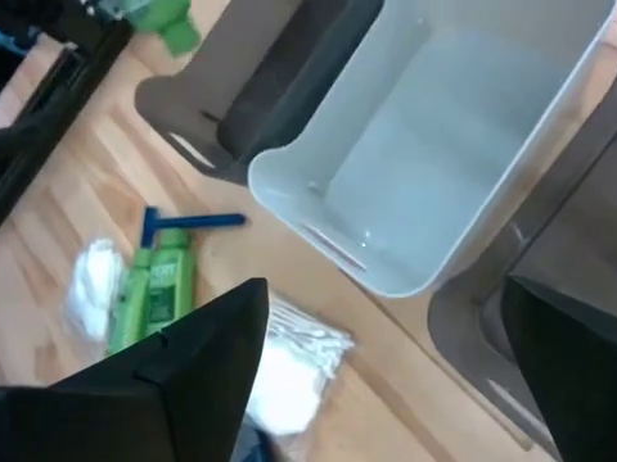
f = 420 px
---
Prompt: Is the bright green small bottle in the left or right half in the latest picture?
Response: Left.

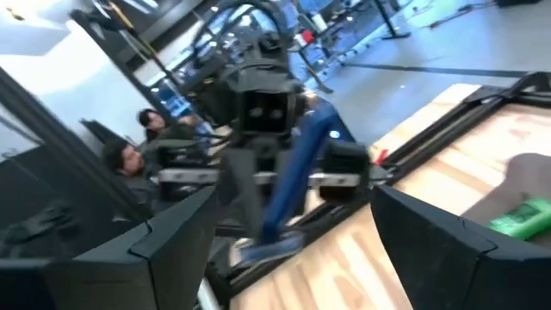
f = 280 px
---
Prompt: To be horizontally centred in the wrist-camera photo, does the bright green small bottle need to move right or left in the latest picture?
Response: Left.

